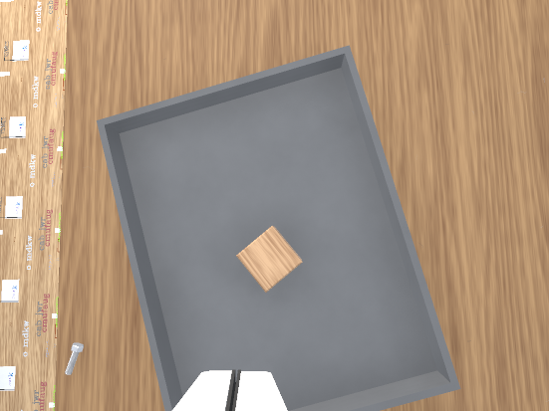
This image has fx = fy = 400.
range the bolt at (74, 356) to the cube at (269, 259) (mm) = 207
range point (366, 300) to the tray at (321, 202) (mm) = 97
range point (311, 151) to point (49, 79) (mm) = 975
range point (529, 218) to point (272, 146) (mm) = 243
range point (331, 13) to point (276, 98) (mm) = 102
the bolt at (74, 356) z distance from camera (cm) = 37
